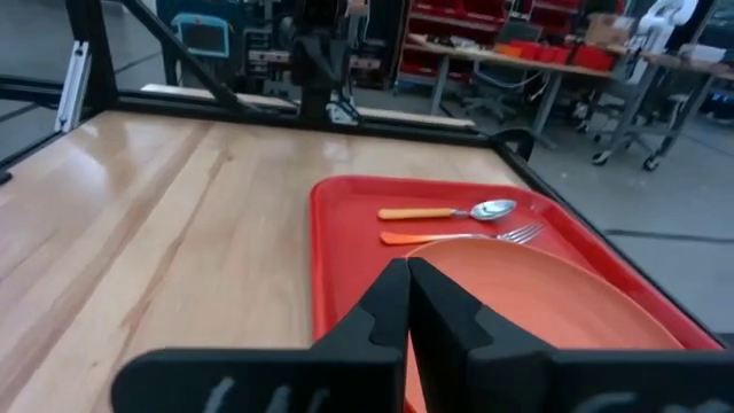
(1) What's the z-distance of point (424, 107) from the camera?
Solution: Depth: 3162mm.
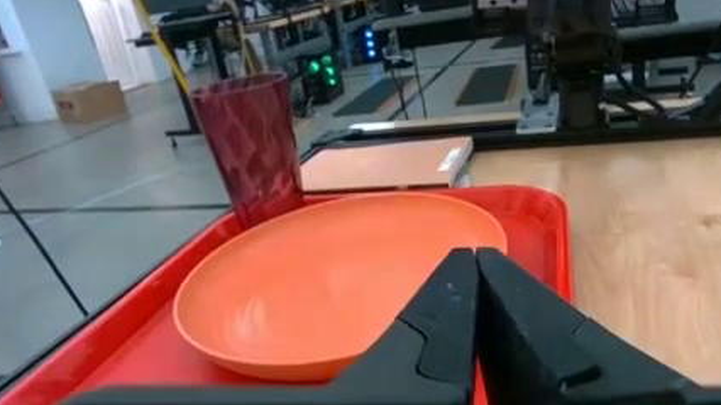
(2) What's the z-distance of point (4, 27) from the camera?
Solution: Depth: 6013mm.
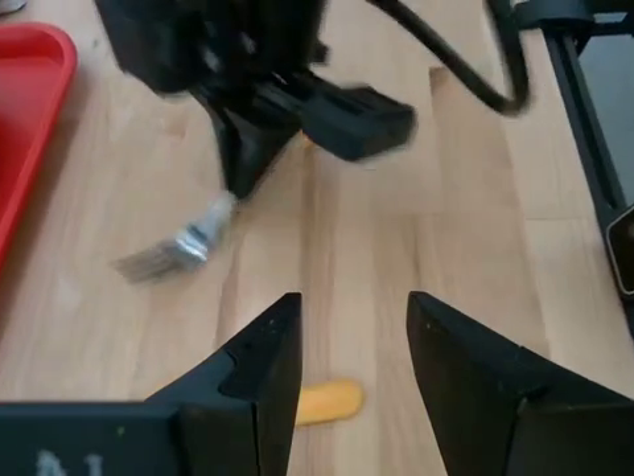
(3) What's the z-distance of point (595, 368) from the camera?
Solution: Depth: 230mm.
